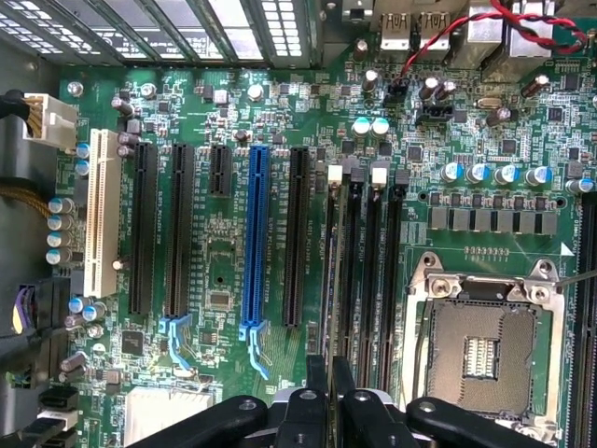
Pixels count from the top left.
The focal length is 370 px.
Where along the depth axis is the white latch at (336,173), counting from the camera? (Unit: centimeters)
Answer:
It's 17.2 centimeters away.
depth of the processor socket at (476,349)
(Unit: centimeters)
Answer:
18.4 centimeters from the camera.
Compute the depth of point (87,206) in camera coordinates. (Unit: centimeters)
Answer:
I'd say 20.0 centimeters.
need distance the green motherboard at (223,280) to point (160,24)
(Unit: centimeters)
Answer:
Estimated: 12.4 centimeters.
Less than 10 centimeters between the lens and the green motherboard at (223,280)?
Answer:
no
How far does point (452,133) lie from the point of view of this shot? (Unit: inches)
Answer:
I'd estimate 7.3 inches.
